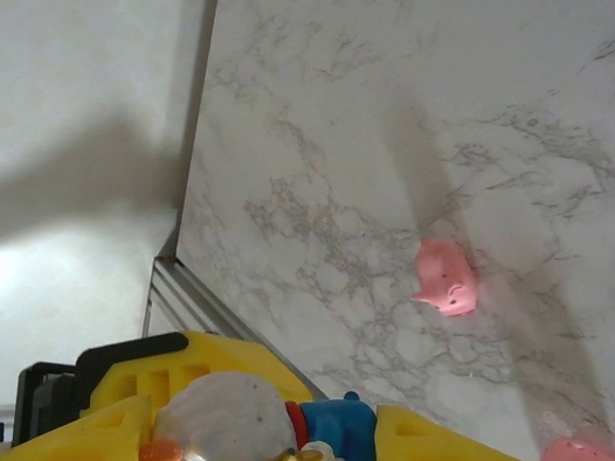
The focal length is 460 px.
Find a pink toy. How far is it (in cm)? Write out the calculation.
Position in the image: (449, 283)
Endpoints: (443, 314), (448, 242)
Size in pixels = √((448 − 443)² + (314 − 242)²) = 72 px
Actual size ≈ 4.3 cm
Distance from the camera = focal length × actual size ÷ size in pixels = 460 × 4.3 ÷ 72 = 27.5 cm
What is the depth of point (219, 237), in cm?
55.1
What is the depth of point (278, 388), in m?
0.118
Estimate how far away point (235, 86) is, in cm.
52.5
